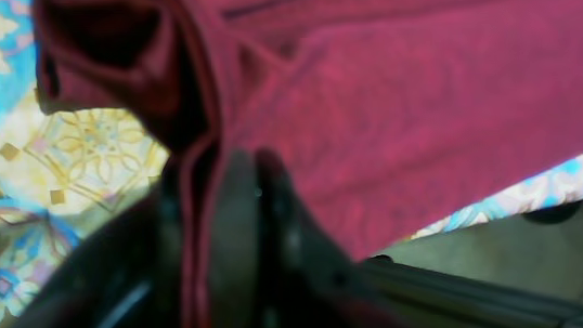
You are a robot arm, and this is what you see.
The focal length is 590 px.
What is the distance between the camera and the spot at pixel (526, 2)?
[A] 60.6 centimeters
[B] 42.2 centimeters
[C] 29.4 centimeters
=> [B]
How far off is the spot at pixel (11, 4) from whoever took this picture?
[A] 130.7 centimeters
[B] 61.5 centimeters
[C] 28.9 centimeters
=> [C]
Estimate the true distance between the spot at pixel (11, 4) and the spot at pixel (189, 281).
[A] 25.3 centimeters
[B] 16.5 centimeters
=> [A]
